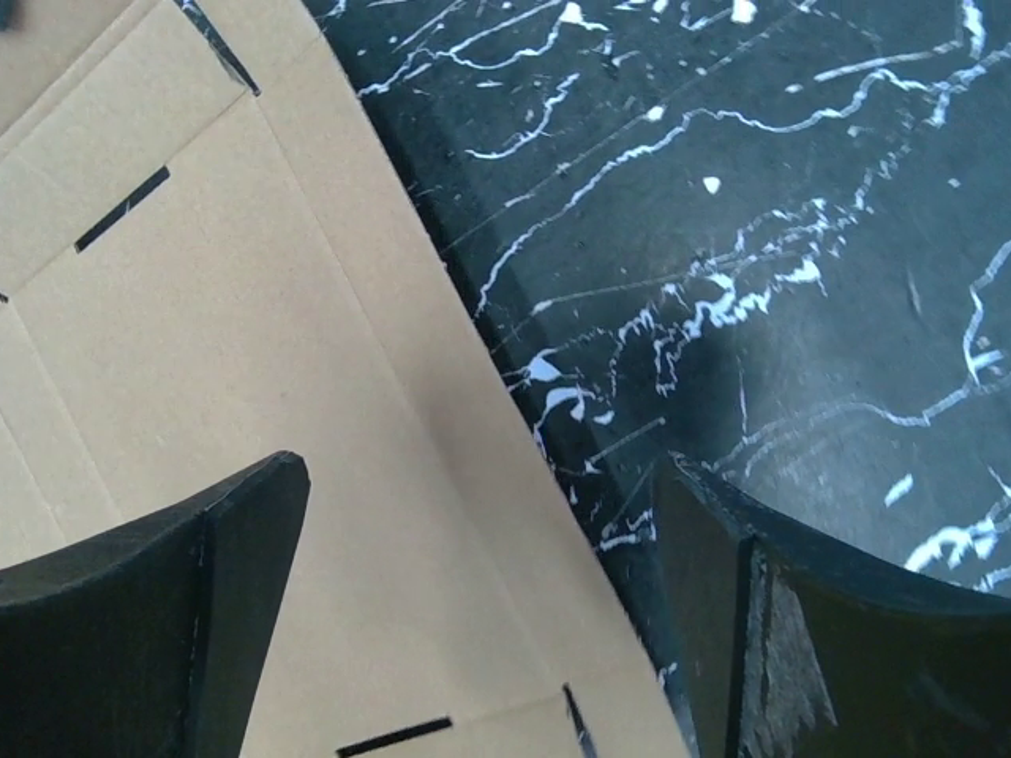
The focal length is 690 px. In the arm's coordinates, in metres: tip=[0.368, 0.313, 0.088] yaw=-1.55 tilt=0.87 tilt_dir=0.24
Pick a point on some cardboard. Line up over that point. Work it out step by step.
Cardboard: at (82, 379)
Where the gripper would land: (529, 437)
Gap right in the image ≈ -0.167 m
Gap up in the image ≈ 0.017 m
Image right, in the arm's axes = (cos(yaw), sin(yaw)) = (cos(-1.55), sin(-1.55)) = (0.021, -1.000)
Image up, in the arm's axes = (-sin(yaw), cos(yaw)) = (1.000, 0.021)
Move = gap right · image right + gap up · image up = -0.167 · (0.021, -1.000) + 0.017 · (1.000, 0.021) = (0.013, 0.167) m
Goal = tip + move = (0.368, 0.313) + (0.013, 0.167) = (0.381, 0.480) m
Distance to move = √(0.013² + 0.167²) = 0.168 m
Lined up already (within 0.02 m)? 0.168 ≥ 0.02, so no
